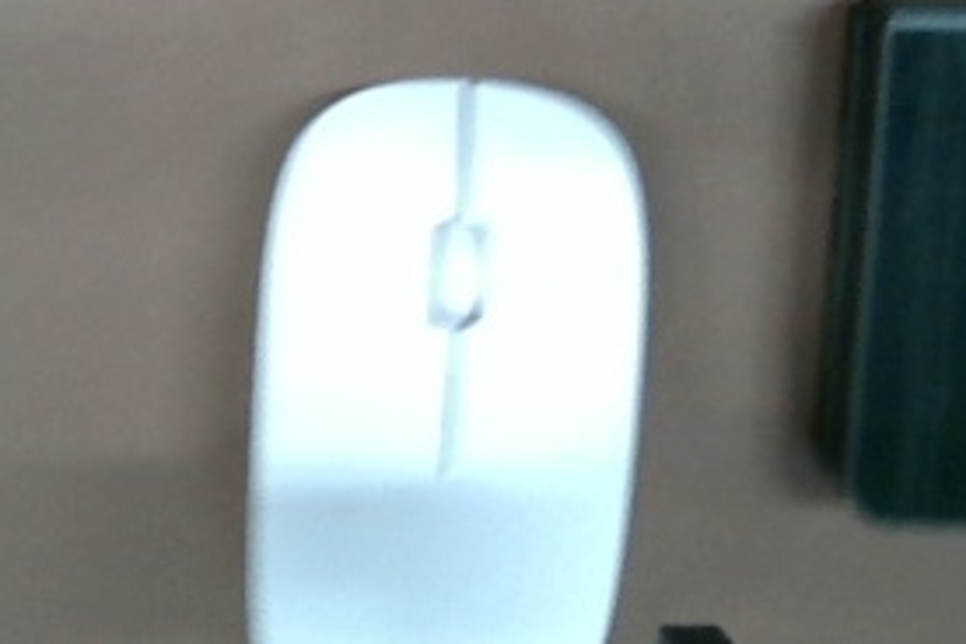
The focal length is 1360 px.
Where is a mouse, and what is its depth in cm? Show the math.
Position in the image: (449, 351)
Edge pixels: (252, 399), (640, 423)
Size in the image = √((640 − 252)² + (423 − 399)²) = 389 px
Real size ≈ 5.7 cm
Depth = focal length × real size ÷ size in the image = 1360 × 5.7 ÷ 389 = 19.9 cm
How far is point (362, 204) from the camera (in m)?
0.20
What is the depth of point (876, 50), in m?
0.20
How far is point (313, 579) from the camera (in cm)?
21.0
